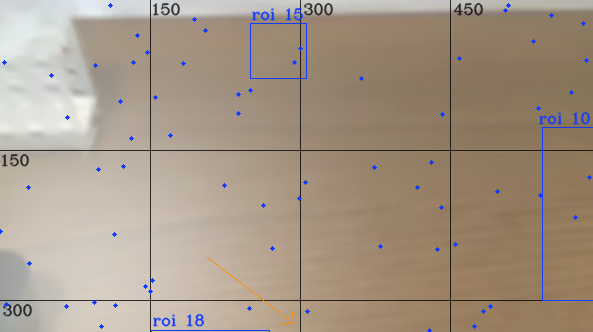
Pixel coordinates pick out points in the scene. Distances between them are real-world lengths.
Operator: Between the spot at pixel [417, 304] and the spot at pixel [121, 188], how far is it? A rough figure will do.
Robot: 9 inches.
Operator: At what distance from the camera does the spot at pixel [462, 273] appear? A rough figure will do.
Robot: 18 inches.
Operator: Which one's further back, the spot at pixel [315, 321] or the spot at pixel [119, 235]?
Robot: The spot at pixel [119, 235].
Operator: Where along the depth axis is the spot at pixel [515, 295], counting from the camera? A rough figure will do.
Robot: 17 inches.
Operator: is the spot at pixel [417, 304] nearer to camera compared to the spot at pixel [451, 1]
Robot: Yes.
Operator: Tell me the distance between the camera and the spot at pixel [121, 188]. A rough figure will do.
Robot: 21 inches.
